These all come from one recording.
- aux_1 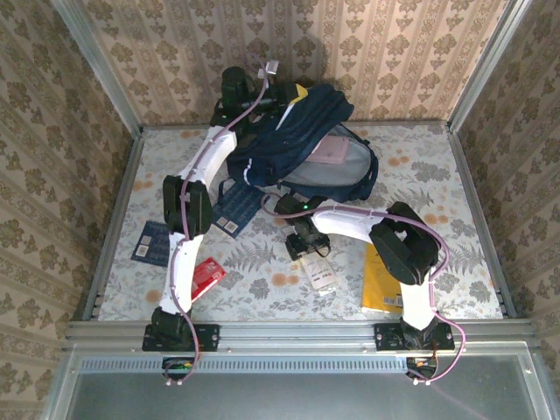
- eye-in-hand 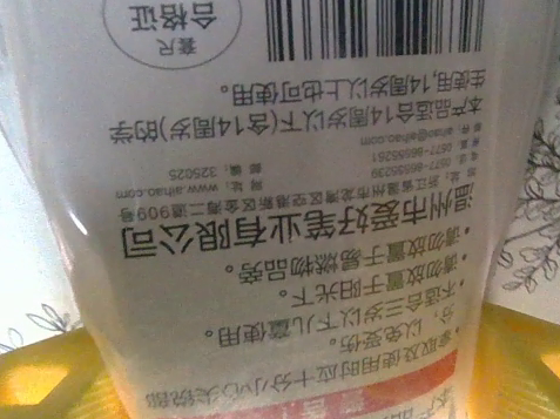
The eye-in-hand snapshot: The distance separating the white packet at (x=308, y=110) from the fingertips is 5 centimetres.
